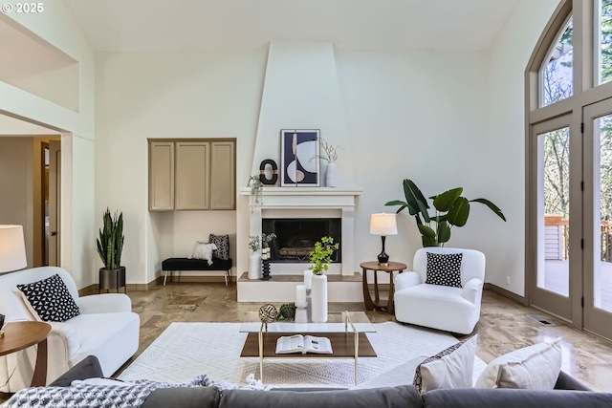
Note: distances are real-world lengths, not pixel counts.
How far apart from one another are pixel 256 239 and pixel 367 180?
2080mm

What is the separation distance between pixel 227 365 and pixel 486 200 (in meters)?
4.39

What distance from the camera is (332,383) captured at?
2.80 m

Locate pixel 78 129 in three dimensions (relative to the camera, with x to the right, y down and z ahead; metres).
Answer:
(-3.49, -1.15, 5.50)

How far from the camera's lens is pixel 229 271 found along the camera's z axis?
21.3 ft

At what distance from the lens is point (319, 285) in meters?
3.14

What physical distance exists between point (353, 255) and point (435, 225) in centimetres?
146

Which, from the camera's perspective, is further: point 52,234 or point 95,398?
point 52,234

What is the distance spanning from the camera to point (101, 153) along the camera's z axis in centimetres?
595

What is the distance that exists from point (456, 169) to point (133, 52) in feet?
18.8

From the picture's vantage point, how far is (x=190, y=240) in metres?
6.65

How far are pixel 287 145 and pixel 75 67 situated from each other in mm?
3515

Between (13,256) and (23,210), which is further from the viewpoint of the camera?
(23,210)

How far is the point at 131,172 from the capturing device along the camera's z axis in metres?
5.95

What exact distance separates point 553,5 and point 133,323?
6037 mm

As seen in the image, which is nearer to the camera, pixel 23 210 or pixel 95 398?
pixel 95 398

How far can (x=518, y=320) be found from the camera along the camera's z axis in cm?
434

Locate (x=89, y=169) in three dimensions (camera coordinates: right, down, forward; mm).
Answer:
(-3514, -559, 5805)

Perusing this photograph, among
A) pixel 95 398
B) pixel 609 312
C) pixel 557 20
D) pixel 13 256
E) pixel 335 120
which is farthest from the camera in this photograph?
pixel 335 120

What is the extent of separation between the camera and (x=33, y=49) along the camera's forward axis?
542 centimetres

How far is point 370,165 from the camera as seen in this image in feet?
19.7

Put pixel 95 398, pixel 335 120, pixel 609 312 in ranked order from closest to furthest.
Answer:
1. pixel 95 398
2. pixel 609 312
3. pixel 335 120

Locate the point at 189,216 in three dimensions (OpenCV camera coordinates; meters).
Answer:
(-2.16, 0.23, 6.66)
